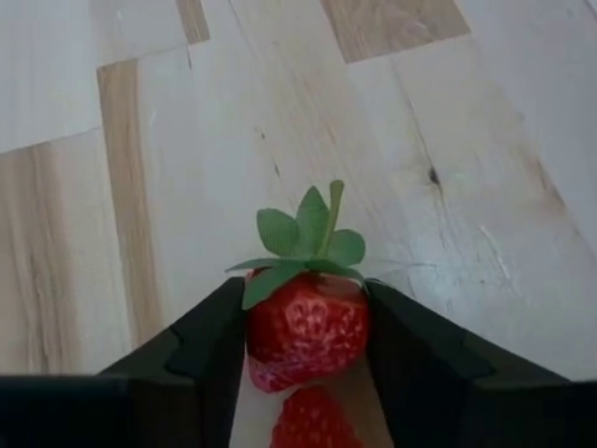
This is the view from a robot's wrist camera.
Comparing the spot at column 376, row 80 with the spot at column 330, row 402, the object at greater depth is the spot at column 376, row 80.
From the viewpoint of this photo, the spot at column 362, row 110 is 5 in away.
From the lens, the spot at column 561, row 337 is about 4 in away.
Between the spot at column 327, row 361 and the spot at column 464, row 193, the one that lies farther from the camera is the spot at column 464, row 193.
